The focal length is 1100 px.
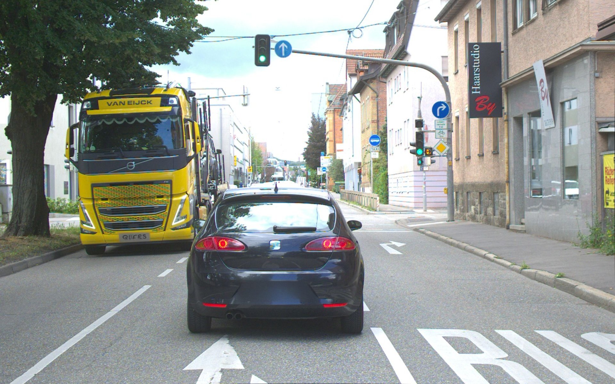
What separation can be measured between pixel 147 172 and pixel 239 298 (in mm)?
14369

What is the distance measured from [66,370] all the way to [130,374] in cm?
65

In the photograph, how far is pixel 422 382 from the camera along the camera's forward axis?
8.36 meters

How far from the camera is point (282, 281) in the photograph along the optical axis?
32.6ft

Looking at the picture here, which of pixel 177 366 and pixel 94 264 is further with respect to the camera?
pixel 94 264

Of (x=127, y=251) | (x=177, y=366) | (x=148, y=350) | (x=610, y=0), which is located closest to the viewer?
(x=177, y=366)

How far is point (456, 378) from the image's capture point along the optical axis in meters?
8.61

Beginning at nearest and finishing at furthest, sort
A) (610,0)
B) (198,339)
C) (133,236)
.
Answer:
(198,339) < (610,0) < (133,236)

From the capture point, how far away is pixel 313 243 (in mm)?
10030

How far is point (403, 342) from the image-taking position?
10.6 m

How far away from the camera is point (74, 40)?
26.7 m

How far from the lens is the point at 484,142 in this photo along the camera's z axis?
34.5 metres

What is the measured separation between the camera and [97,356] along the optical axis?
9.69m

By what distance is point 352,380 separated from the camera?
8.46 meters

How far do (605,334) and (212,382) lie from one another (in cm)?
494

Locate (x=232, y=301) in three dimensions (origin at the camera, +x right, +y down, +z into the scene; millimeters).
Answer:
(-664, 1026, 9957)

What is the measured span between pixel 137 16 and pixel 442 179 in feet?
92.0

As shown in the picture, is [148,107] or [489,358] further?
[148,107]

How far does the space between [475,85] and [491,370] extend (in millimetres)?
27717

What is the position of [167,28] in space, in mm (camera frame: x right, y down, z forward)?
(-3314, -3819, 26375)

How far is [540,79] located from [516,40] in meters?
3.06

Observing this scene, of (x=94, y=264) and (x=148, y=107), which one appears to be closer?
(x=94, y=264)

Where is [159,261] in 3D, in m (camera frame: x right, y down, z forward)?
(-2.94, 1.46, 22.07)
